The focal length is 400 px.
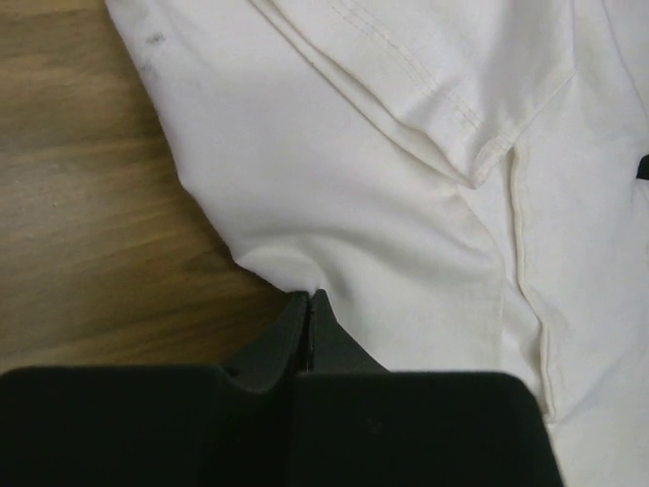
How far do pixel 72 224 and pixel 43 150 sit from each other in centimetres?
2.3

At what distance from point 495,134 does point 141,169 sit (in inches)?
5.68

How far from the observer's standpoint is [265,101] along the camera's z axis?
0.136 metres

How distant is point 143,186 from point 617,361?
294 millimetres

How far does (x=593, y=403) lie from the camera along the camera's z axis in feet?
0.838

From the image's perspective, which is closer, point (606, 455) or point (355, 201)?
point (355, 201)

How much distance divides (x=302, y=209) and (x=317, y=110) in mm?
37

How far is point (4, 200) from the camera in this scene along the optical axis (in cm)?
11.4

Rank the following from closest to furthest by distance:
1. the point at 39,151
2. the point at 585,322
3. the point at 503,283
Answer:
the point at 39,151 → the point at 503,283 → the point at 585,322

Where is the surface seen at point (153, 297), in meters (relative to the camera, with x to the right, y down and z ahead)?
(-0.059, 0.017, 0.135)

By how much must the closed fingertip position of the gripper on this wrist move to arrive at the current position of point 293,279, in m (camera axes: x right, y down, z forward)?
(-0.006, -0.007, 0.003)

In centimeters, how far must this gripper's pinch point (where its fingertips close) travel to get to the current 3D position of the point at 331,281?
1.3

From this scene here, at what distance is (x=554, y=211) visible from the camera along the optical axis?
208 millimetres

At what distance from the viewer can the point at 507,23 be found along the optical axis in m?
0.172

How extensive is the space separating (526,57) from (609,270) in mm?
140

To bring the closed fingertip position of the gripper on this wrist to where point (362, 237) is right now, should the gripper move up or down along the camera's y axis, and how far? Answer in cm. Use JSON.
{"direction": "up", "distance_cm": 2.3}

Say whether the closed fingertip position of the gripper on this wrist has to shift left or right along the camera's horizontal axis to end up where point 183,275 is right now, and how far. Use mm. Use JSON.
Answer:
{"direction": "left", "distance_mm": 44}

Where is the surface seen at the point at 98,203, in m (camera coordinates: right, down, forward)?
(-0.072, -0.014, 0.124)

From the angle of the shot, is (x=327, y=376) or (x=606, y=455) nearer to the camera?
(x=327, y=376)

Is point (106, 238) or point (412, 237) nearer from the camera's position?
point (106, 238)

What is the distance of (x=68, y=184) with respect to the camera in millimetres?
120

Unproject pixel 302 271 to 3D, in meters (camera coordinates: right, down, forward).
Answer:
(-0.009, 0.009, 0.153)

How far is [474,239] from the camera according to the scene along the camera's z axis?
17.9 centimetres

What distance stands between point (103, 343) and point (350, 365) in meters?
0.094

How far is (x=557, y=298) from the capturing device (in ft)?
0.720

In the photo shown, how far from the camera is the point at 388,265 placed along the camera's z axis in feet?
0.545

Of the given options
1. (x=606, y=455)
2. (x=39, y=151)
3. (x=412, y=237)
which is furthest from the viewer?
(x=606, y=455)
